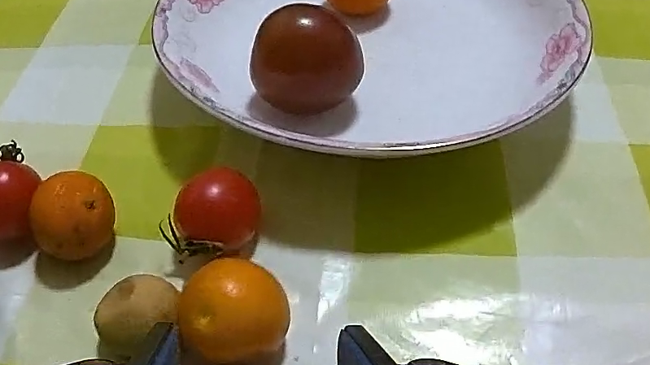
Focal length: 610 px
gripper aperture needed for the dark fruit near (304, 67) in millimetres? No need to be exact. 41
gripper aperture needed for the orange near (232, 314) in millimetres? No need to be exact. 31
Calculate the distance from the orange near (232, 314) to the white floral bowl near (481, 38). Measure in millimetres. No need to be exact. 173
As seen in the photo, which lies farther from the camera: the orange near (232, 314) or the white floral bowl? white floral bowl
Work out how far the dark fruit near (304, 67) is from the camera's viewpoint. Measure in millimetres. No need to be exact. 210
